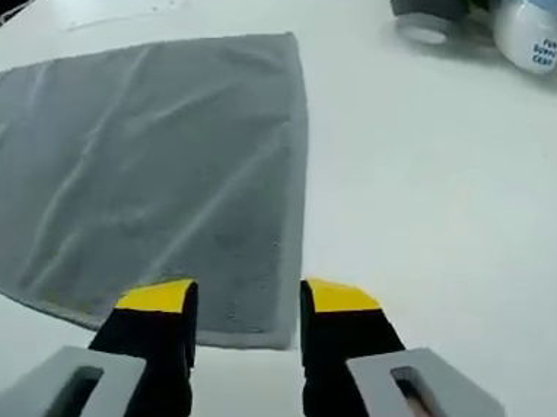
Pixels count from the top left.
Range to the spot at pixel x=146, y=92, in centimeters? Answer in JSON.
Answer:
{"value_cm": 28.4}
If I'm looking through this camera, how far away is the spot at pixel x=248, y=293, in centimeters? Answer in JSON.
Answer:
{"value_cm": 18.3}
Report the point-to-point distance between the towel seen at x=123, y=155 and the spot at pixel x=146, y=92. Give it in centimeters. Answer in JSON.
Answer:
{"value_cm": 8.8}
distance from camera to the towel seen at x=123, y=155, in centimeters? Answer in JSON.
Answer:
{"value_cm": 24.0}
